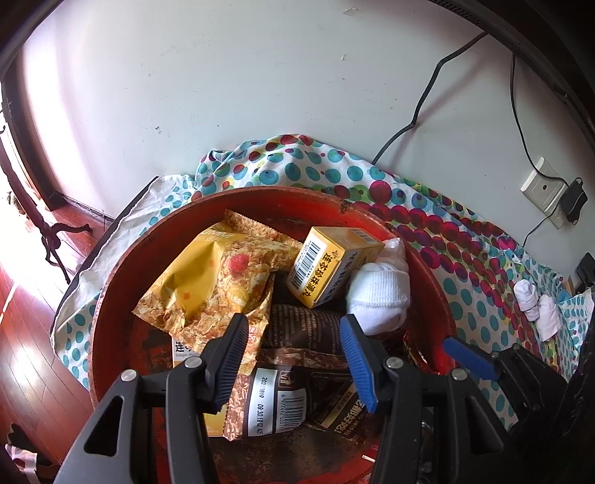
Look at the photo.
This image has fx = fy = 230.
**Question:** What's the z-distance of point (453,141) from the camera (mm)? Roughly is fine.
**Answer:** 251 mm

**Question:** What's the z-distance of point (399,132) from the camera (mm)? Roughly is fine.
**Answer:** 274 mm

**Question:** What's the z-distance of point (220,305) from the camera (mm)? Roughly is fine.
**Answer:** 156 mm

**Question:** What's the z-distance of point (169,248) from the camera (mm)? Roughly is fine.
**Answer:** 211 mm

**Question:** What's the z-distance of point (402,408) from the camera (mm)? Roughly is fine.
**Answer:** 53 mm

